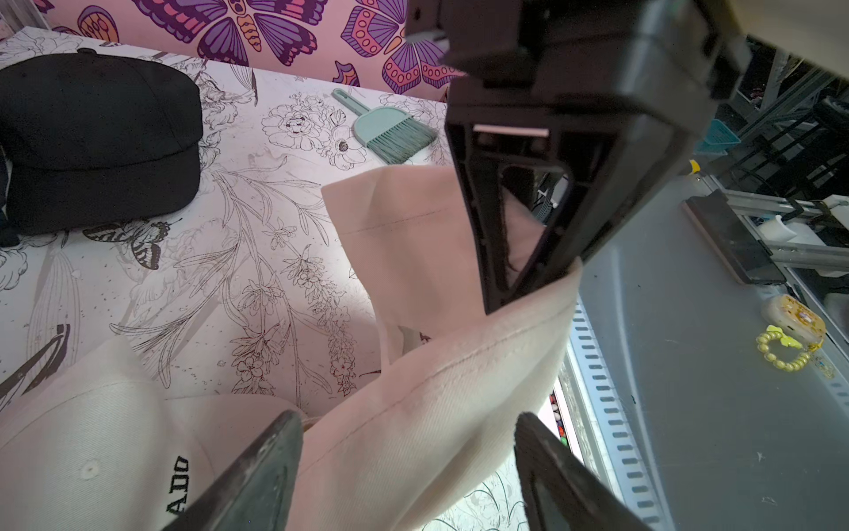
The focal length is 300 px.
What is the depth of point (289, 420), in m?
0.086
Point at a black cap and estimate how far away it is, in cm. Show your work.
Position in the image: (101, 120)
Edges: (93, 51), (109, 221)
Size in pixels = sqrt((109 - 93)**2 + (221 - 51)**2) = 171 px
Physical size ~ 19.7 cm
Depth = focal length * physical size / size in pixels = 300 * 19.7 / 171 = 34.6 cm
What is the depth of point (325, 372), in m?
0.295
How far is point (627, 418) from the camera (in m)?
0.329
